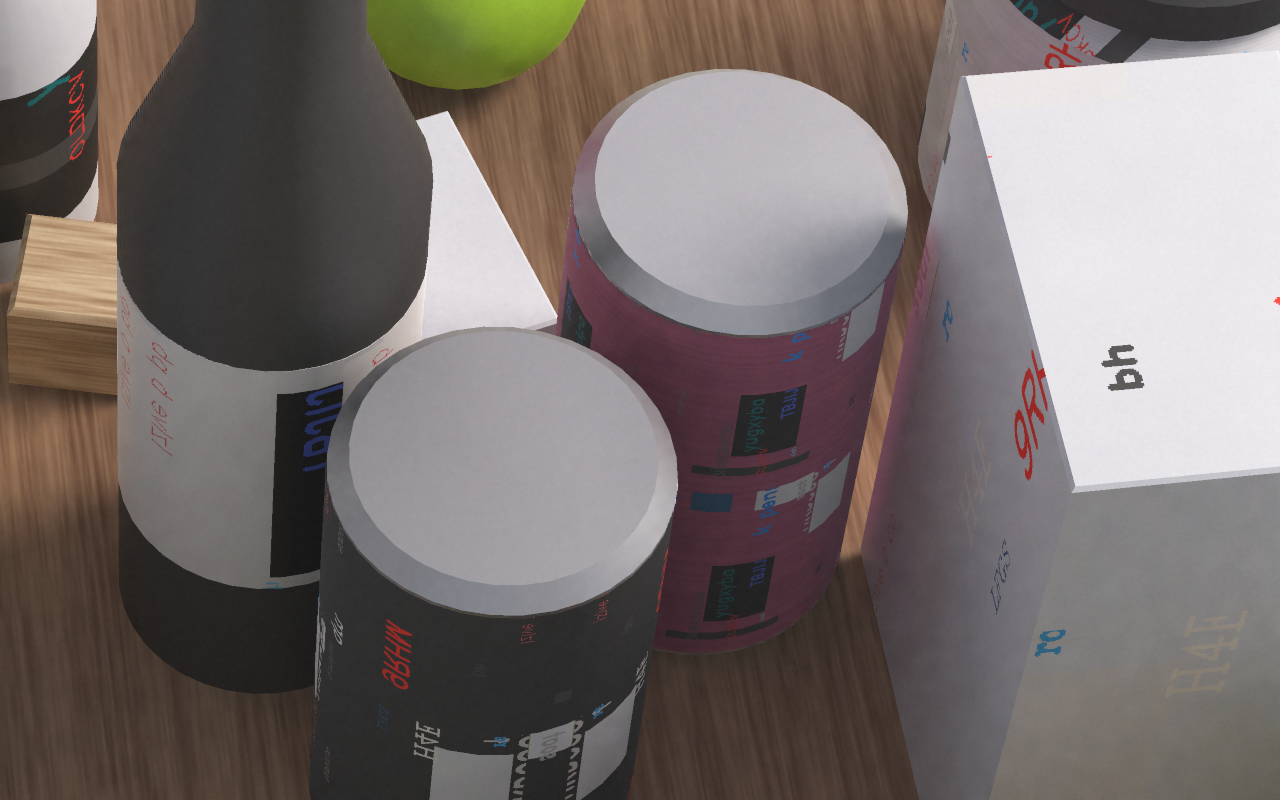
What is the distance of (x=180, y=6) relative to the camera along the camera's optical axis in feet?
3.767

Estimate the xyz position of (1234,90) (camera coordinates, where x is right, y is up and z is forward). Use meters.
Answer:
(0.113, 0.059, 0.947)

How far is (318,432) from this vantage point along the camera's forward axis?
3.177 feet

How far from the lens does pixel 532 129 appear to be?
113.6 centimetres

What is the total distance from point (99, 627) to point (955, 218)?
0.212 metres

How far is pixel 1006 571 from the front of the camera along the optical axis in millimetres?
944

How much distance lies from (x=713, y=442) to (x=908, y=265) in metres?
0.146

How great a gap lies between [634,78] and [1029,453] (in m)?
0.254

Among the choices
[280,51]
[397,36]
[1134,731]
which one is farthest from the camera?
[397,36]

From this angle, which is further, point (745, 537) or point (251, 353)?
point (745, 537)

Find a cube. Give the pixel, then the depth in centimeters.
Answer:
(64, 306), 106.2 centimeters

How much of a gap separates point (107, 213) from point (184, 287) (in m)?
0.181

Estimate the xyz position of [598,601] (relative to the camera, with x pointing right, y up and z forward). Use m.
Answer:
(-0.008, -0.037, 0.924)

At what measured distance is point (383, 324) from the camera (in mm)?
953

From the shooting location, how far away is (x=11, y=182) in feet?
3.510

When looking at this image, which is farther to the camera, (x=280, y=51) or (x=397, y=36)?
(x=397, y=36)

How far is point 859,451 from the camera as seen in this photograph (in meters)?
1.030

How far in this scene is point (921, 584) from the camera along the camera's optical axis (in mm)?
1018
